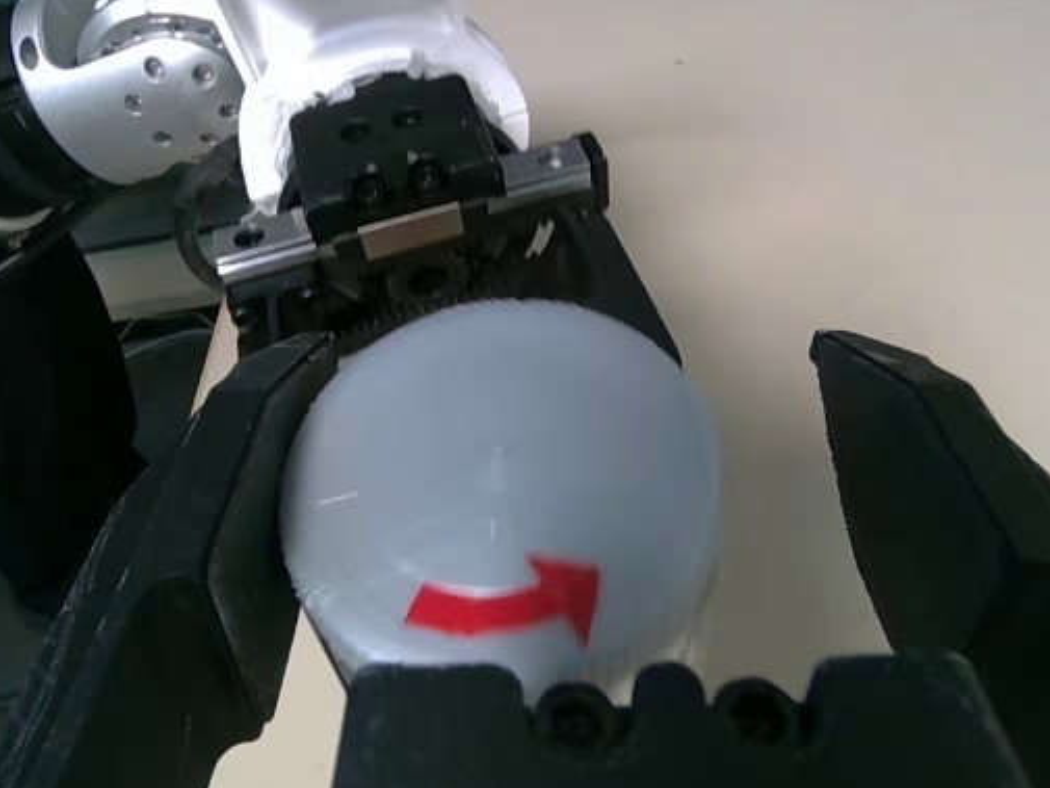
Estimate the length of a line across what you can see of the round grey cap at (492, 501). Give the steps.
Physical size: about 5.0 cm
Edges: (281, 501), (722, 501)
Apparent size = 722 - 281 = 441 px
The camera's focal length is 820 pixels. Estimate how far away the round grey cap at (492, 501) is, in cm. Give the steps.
Depth = focal length * physical size / apparent size = 820 * 5.0 / 441 = 9.3 cm
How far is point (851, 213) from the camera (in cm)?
34.1
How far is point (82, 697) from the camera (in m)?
0.063
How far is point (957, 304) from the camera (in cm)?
29.9
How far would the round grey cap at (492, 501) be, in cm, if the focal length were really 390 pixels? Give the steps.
Depth = focal length * physical size / apparent size = 390 * 5.0 / 441 = 4.4 cm
